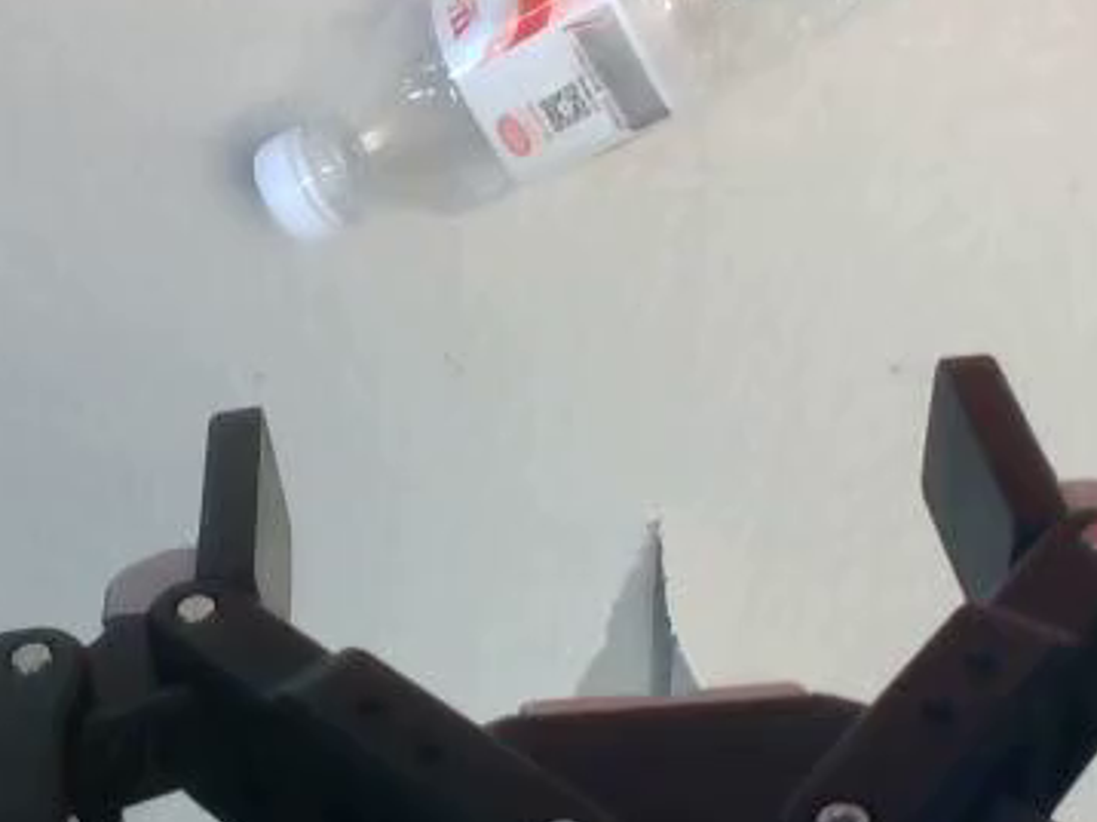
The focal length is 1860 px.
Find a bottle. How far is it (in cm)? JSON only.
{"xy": [577, 26], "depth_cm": 49.6}
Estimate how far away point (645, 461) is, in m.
0.677
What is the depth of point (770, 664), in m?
0.750
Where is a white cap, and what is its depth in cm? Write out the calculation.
Position in the image: (304, 216)
Edges: (271, 136), (317, 239)
Apparent size = √((317 − 271)² + (239 − 136)²) = 113 px
True size ≈ 3.3 cm
Distance = focal length × true size ÷ apparent size = 1860 × 3.3 ÷ 113 = 54.3 cm
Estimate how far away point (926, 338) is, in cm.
63.8
